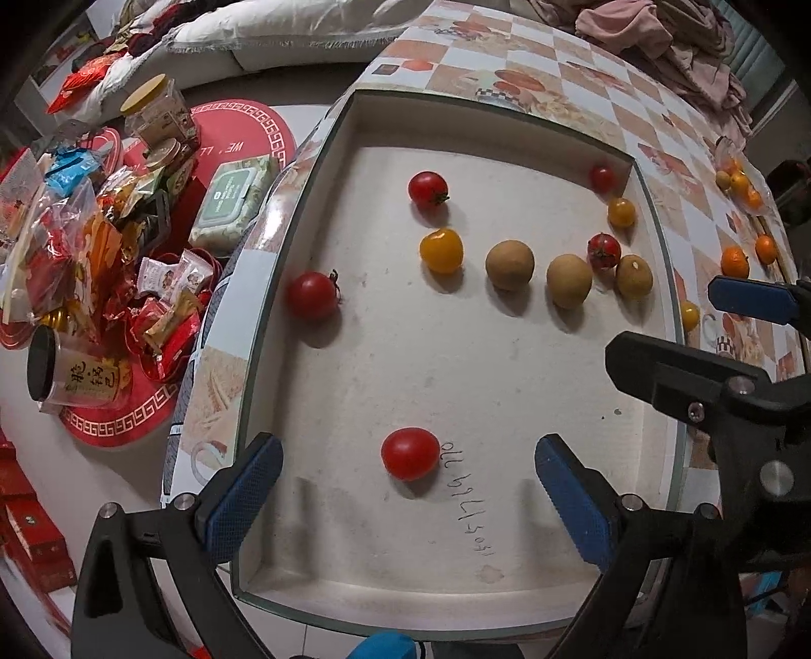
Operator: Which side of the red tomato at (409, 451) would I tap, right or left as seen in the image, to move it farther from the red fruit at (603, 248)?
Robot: Right
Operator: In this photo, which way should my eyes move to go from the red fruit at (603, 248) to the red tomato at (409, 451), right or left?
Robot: Left
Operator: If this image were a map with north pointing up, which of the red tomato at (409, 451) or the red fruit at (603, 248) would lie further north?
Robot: The red fruit
